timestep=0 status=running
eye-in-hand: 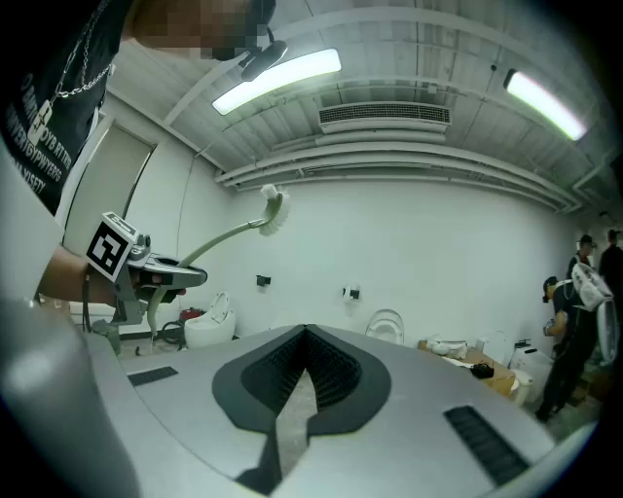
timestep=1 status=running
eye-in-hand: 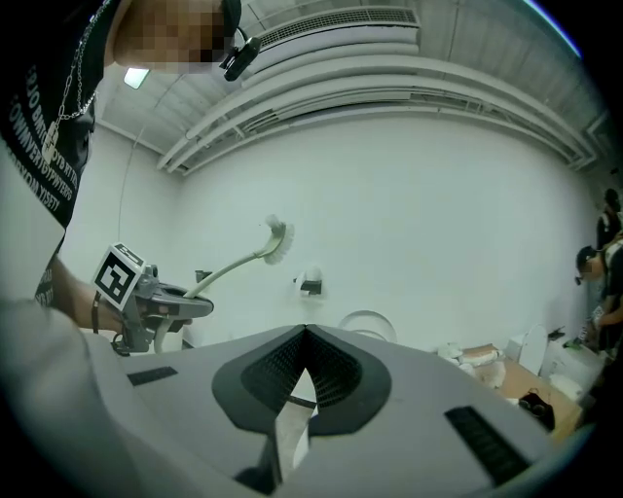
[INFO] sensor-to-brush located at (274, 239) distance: 0.32 m
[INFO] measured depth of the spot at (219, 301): 1.25 m
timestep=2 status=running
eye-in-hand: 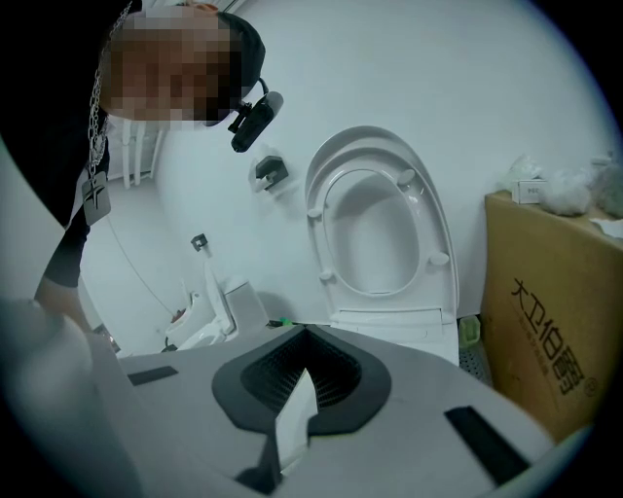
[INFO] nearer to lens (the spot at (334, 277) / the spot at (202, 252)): The spot at (334, 277)
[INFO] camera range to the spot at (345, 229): 0.43 m
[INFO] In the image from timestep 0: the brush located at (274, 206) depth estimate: 0.31 m
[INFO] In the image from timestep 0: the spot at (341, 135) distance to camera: 1.29 m
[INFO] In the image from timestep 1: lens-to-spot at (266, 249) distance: 0.31 m
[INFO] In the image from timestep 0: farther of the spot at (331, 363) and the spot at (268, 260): The spot at (268, 260)
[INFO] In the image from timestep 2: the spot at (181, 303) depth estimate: 1.69 m
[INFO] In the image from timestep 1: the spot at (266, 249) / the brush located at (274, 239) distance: 0.03 m
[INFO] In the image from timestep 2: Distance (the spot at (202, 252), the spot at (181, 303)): 1.07 m
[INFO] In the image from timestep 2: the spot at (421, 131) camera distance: 0.34 m
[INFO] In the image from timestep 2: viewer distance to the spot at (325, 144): 0.38 m
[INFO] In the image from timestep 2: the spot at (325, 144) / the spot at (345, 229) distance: 0.26 m
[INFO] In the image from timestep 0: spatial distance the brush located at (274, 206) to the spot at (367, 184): 1.79 m
